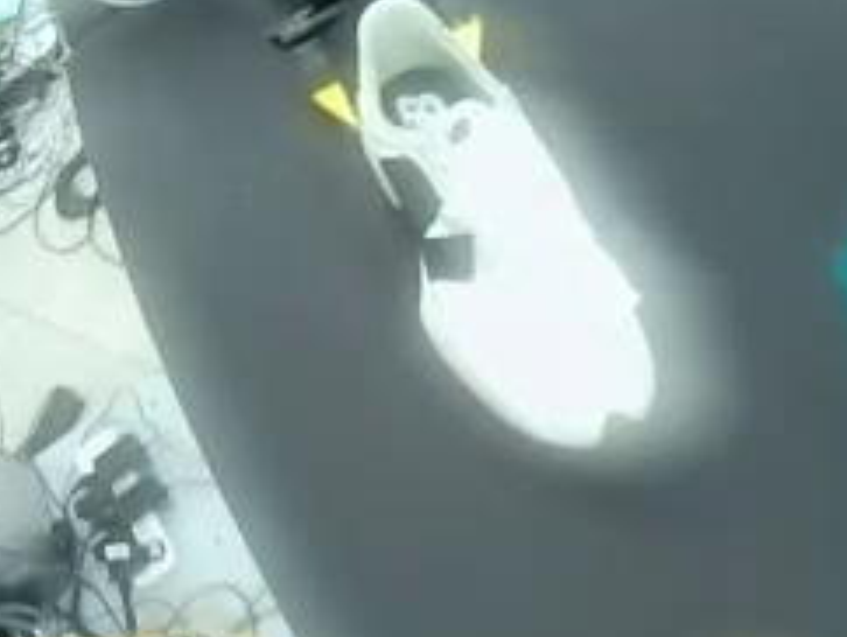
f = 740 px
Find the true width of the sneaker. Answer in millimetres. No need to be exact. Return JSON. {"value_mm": 93}
